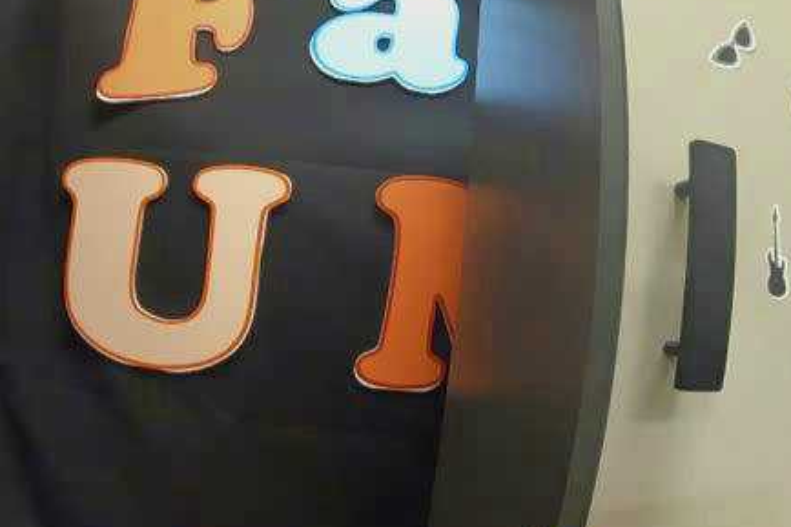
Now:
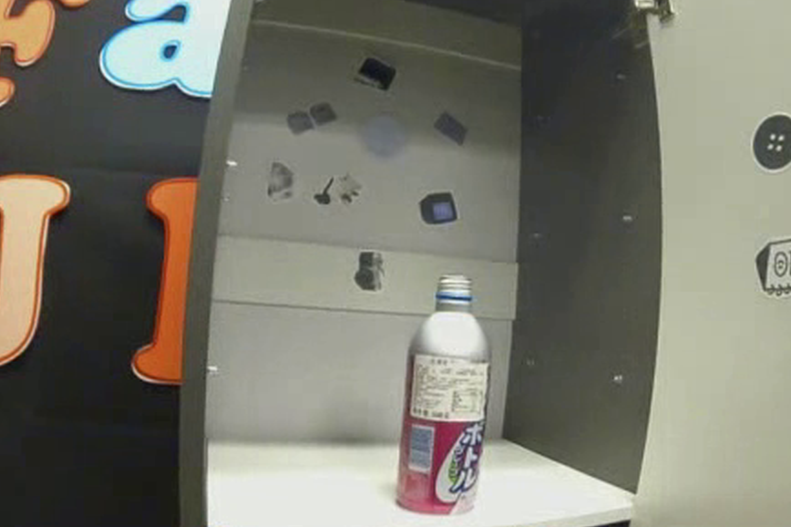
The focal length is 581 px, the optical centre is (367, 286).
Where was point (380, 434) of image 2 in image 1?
hidden
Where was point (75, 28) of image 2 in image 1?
[277, 15]
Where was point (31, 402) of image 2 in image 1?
[233, 406]
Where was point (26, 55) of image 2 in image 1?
[228, 40]
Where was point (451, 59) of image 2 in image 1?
hidden
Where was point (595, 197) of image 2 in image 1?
out of view
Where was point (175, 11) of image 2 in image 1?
[383, 3]
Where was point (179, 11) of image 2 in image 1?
[387, 3]
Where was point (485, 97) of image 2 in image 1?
hidden
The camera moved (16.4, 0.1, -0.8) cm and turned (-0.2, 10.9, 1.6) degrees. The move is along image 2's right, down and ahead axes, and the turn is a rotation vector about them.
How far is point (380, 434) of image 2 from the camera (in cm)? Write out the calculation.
Match in image 1: hidden, so can't triangulate
Depth by eye ≈ 64.9 cm
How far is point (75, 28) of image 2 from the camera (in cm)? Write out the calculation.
Match in image 1: (277, 15)
Lens distortion: too large to triangulate
Depth by eye ≈ 74.3 cm
